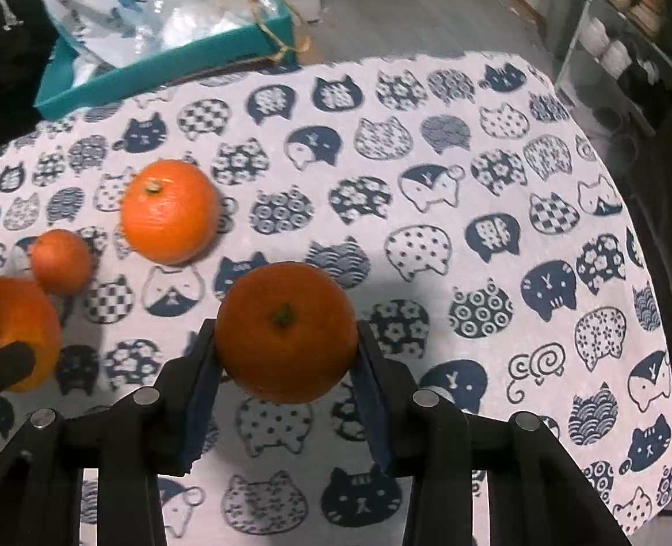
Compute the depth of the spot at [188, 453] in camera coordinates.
6.5 cm
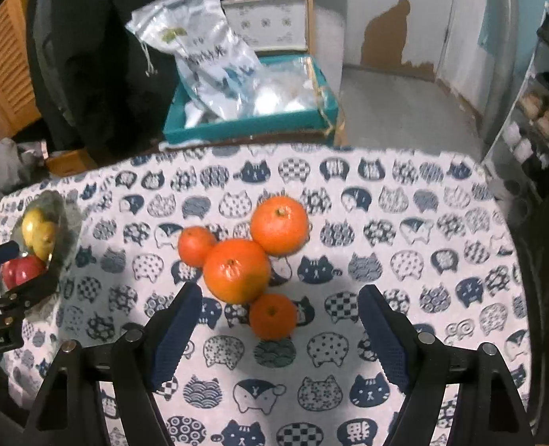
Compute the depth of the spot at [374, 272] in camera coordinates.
25.2 cm
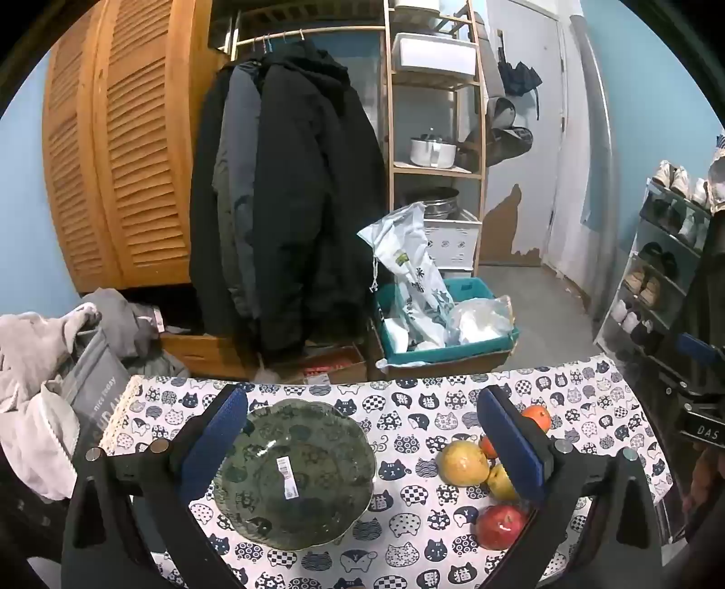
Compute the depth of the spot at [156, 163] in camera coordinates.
50.5 cm
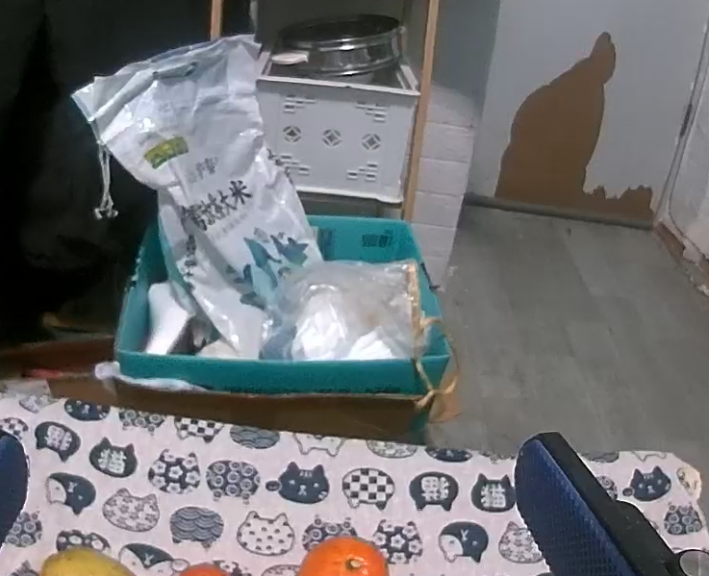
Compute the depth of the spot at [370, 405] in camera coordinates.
63.5 cm
